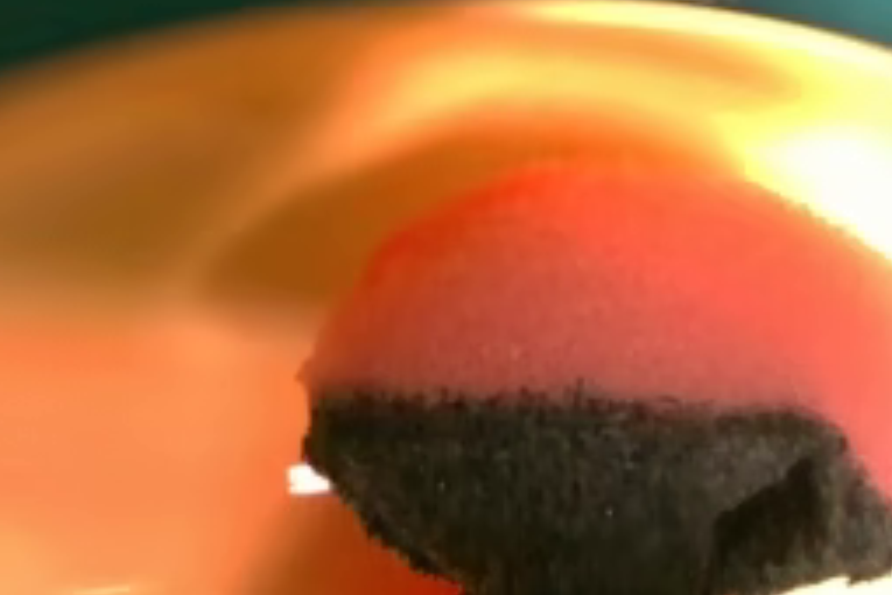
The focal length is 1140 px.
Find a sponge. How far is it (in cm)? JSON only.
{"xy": [620, 376], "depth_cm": 7.5}
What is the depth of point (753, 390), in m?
0.078
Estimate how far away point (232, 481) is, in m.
0.105
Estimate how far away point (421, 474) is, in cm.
7.3
